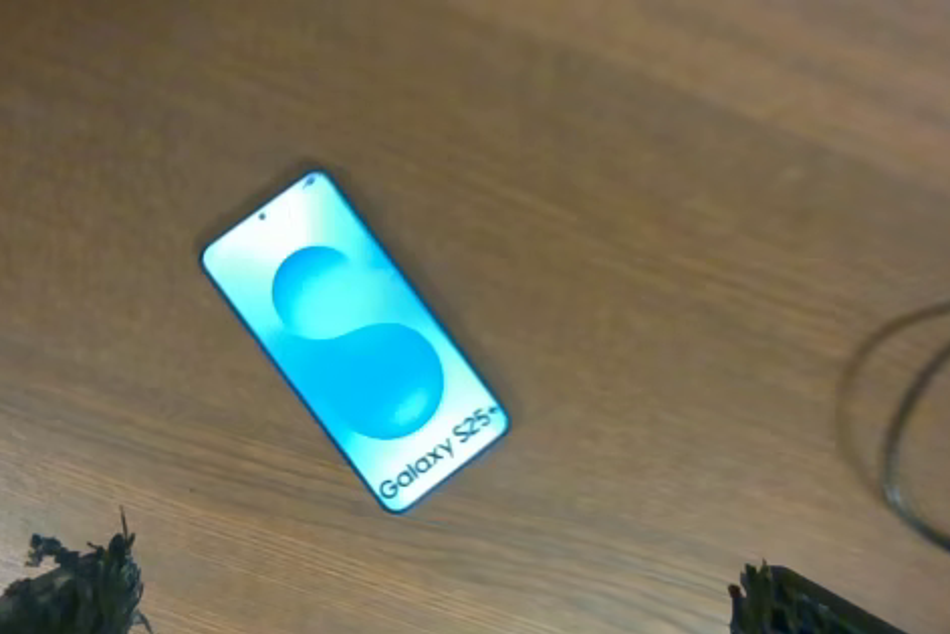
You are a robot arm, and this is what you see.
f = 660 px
Q1. Ignore everything else; how wide is the phone? A rough figure will do.
A1. ~74 mm.

Q2. Please estimate the real-world length of the phone, taking its longest visible dimension. A rough figure will do.
A2. ~157 mm.

